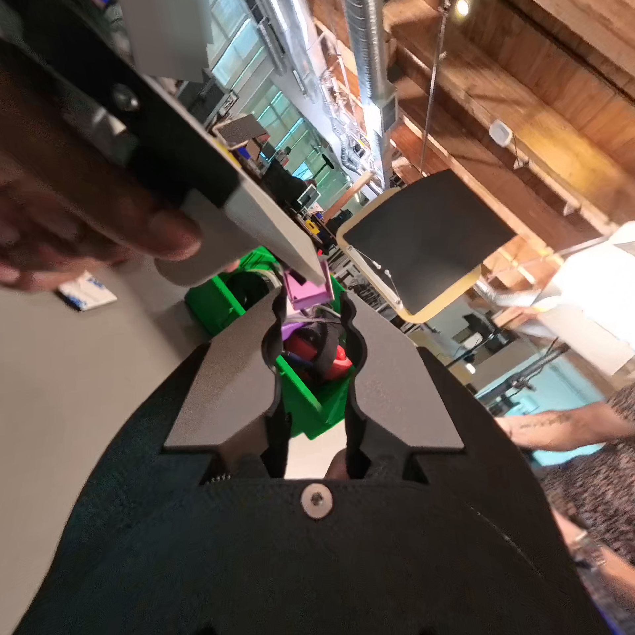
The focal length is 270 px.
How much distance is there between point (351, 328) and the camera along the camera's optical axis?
4.16 inches

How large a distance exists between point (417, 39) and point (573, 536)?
4460 mm

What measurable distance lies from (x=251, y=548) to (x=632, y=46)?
119.36 inches

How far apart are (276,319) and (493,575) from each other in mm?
89

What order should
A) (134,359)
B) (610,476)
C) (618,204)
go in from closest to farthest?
(134,359) < (610,476) < (618,204)

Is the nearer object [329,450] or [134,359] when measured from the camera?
[134,359]

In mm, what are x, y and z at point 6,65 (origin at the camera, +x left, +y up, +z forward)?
(85, 69, 72)

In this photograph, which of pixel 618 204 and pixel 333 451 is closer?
pixel 333 451

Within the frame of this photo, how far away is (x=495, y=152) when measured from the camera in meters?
3.856

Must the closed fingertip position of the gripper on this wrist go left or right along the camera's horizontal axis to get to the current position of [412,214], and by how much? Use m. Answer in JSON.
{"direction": "right", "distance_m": 0.257}

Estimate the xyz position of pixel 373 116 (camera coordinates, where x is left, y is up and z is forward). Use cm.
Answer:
(-86.1, 309.1, 409.2)

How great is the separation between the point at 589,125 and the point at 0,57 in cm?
408.4

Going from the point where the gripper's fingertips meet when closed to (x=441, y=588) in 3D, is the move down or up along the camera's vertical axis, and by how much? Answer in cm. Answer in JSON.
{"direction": "down", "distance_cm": 5.7}

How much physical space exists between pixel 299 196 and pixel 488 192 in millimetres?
2820

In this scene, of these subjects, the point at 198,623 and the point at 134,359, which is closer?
the point at 198,623

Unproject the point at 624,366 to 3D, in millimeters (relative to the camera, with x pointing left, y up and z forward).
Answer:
(-650, -104, 564)

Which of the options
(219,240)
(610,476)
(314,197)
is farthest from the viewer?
(314,197)

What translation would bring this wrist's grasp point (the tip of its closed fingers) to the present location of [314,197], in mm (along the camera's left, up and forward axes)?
(47, 1689, 3622)

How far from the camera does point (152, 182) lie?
10.1 centimetres

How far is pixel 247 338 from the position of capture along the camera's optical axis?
97mm

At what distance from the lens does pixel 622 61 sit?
1.718 metres

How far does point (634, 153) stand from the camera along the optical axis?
2.431 meters

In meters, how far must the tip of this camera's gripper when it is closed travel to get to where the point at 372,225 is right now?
0.624

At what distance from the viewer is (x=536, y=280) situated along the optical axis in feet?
15.642

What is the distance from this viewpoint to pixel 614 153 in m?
2.573

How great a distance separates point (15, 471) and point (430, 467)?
16.8cm

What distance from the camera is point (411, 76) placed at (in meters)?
4.101
